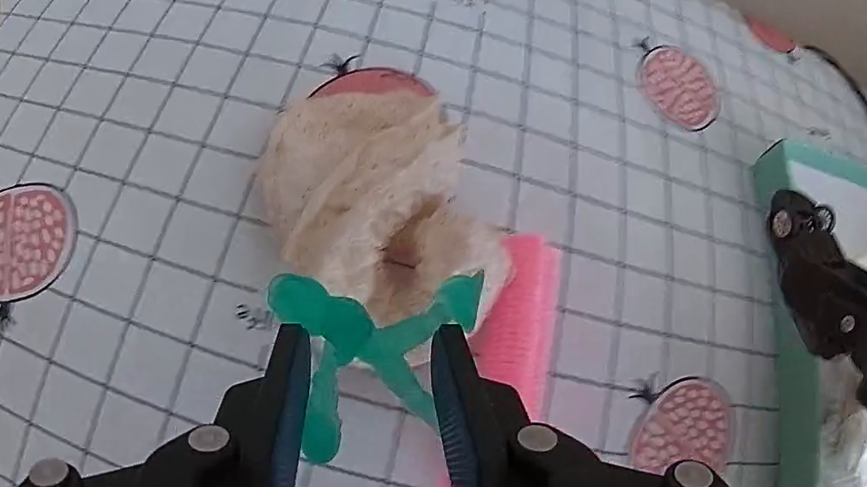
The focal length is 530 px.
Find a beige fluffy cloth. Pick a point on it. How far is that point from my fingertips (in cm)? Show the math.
Where the fingertips would meet: pixel (364, 345), depth ≈ 13.1 cm
Beige fluffy cloth: pixel (355, 171), depth ≈ 18.4 cm
Ahead = object depth - fingertip depth = 18.4 - 13.1 = 5.3 cm
Right of the fingertips ≈ -0.3 cm
Down from the fingertips ≈ -4.7 cm
Straight-line distance = sqrt(ahead^2 + right^2 + down^2) = sqrt(5.3^2 + (-0.3)^2 + (-4.7)^2) = 7.1 cm
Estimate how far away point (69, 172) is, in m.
0.225
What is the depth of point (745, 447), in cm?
19.0
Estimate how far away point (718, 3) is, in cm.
32.7
